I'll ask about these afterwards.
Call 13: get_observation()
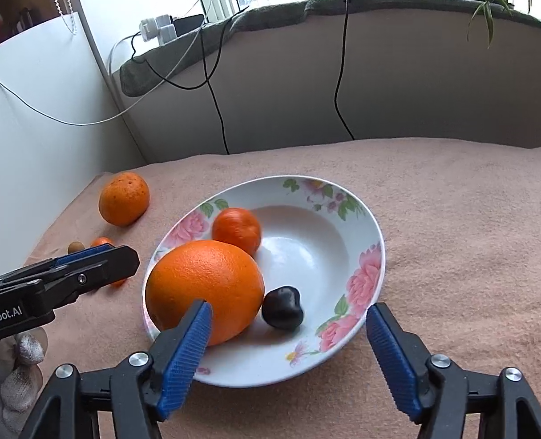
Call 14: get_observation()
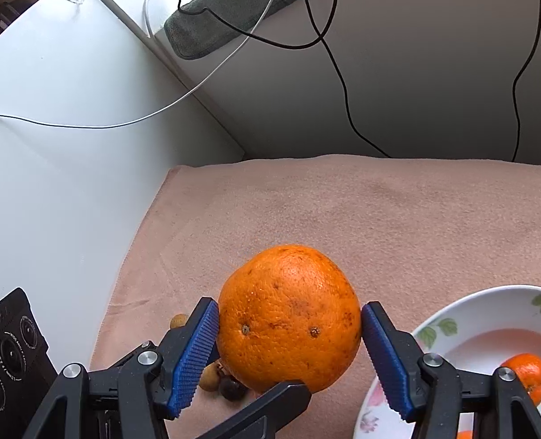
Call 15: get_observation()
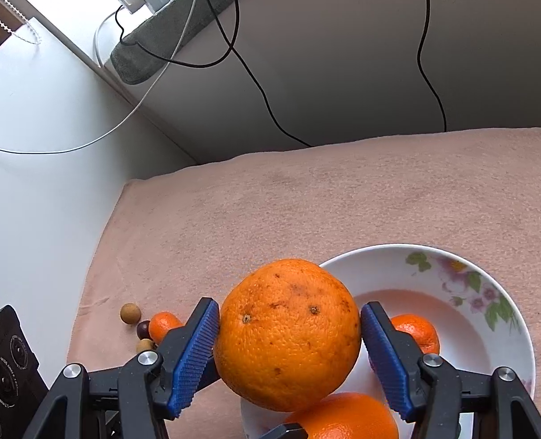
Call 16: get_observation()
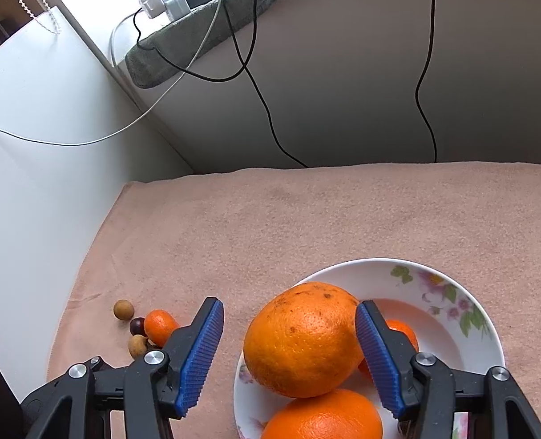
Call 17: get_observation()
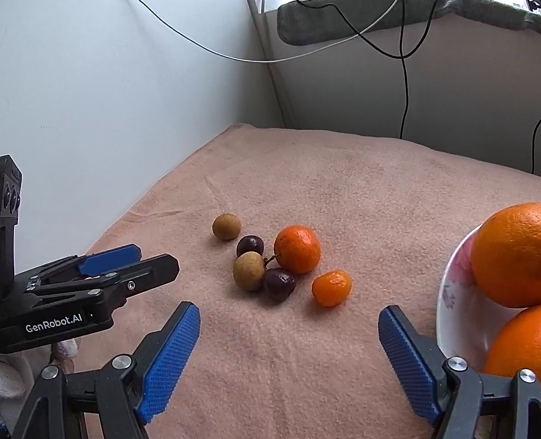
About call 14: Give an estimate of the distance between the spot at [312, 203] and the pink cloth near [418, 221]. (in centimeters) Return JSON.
{"estimate_cm": 9.6}
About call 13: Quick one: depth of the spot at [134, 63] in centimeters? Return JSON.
{"estimate_cm": 44.9}
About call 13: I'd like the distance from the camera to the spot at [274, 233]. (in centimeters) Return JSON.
{"estimate_cm": 22.9}
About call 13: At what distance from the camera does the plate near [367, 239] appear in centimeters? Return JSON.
{"estimate_cm": 17.1}
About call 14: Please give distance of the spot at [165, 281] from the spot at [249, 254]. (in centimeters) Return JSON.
{"estimate_cm": 12.4}
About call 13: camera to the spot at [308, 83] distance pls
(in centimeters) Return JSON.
{"estimate_cm": 40.2}
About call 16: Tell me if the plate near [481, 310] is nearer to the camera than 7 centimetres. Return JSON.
{"estimate": false}
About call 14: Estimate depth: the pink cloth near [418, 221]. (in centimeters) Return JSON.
{"estimate_cm": 19.1}
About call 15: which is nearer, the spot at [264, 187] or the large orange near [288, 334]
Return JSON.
{"estimate": "large orange near [288, 334]"}
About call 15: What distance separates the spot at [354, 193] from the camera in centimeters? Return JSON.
{"estimate_cm": 21.5}
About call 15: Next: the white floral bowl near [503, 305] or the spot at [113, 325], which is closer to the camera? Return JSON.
{"estimate": "white floral bowl near [503, 305]"}
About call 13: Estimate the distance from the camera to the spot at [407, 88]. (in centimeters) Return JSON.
{"estimate_cm": 35.8}
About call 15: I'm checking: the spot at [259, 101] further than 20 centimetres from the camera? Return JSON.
{"estimate": true}
